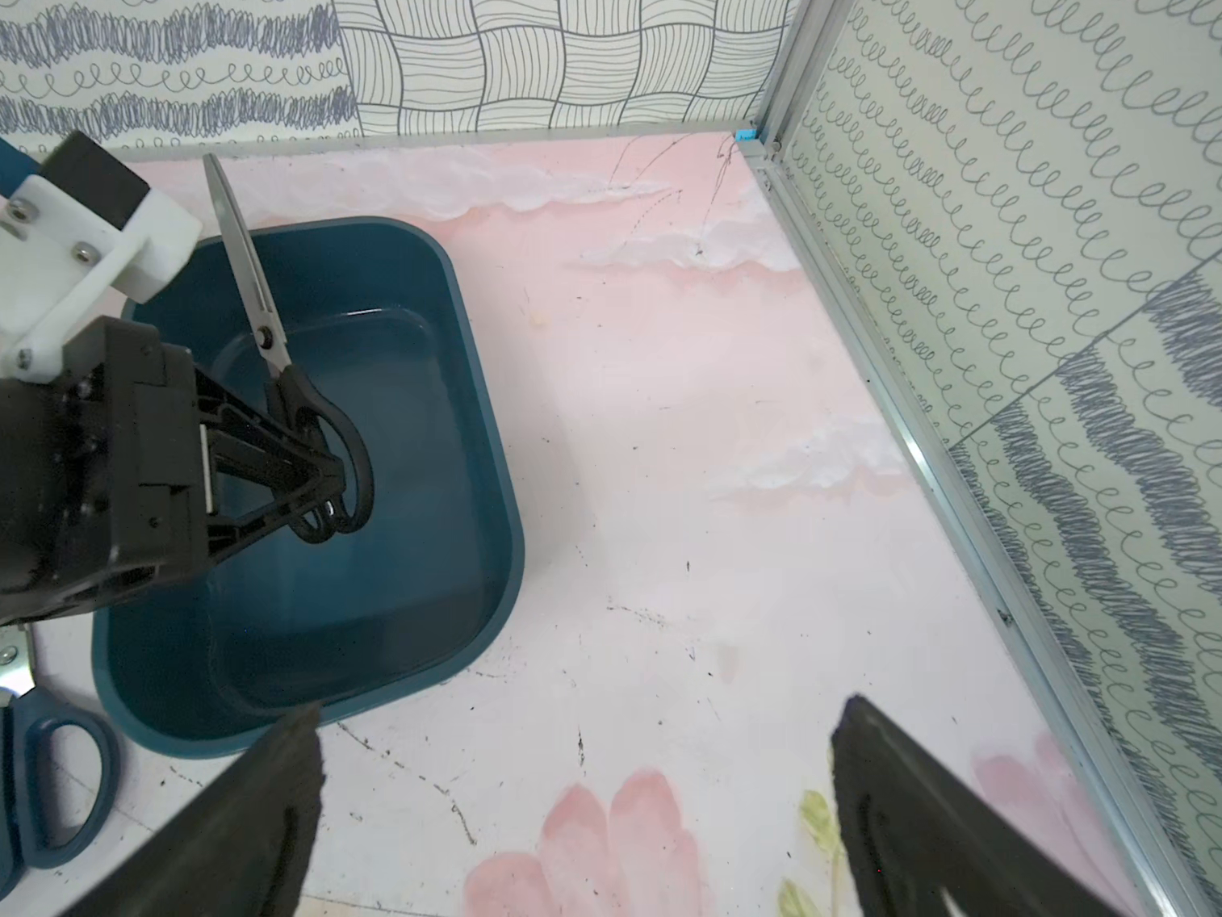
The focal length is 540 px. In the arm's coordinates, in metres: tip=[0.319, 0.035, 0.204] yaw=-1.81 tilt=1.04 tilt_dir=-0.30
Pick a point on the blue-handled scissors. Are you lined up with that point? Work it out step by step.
Blue-handled scissors: at (11, 733)
Spot straight below the gripper: (532, 777)
Offset right in the picture ≈ -0.230 m
Offset up in the picture ≈ 0.013 m
Picture right, in the arm's axes = (cos(yaw), sin(yaw)) = (cos(-1.81), sin(-1.81)) = (-0.237, -0.972)
Picture up, in the arm's axes = (-sin(yaw), cos(yaw)) = (0.972, -0.237)
Move = offset right × picture right + offset up × picture up = -0.230 × (-0.237, -0.972) + 0.013 × (0.972, -0.237) = (0.067, 0.220) m
Goal = tip + move = (0.319, 0.035) + (0.067, 0.220) = (0.386, 0.255) m
Length of the move = √(0.067² + 0.220²) = 0.230 m
Lined up (within 0.02 m)? 0.230 ≥ 0.02, so no
